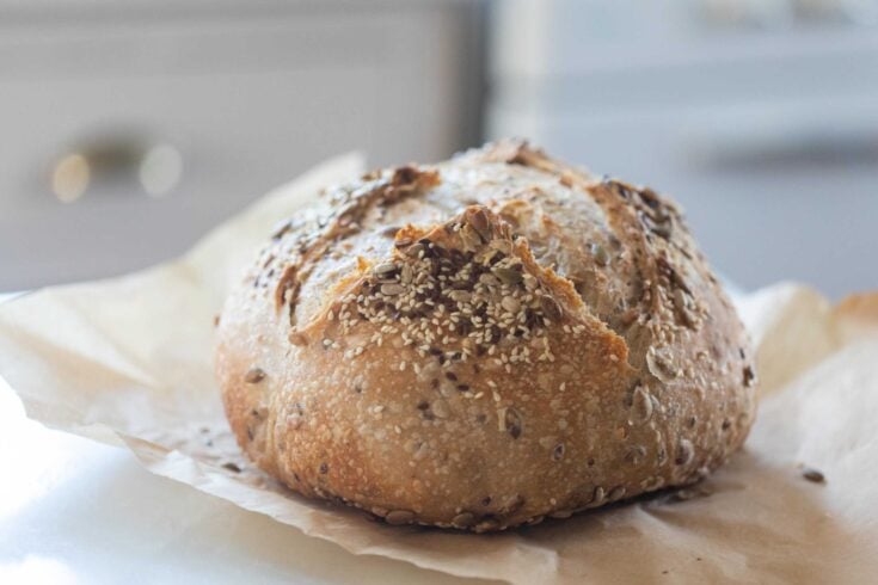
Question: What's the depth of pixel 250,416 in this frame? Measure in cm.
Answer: 76.8cm

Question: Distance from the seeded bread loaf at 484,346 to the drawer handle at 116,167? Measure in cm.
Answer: 72.9cm

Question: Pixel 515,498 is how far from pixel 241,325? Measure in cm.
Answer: 14.2cm

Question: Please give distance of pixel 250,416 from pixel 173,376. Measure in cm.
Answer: 11.3cm

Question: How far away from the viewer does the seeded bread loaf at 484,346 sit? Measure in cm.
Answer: 72.5cm

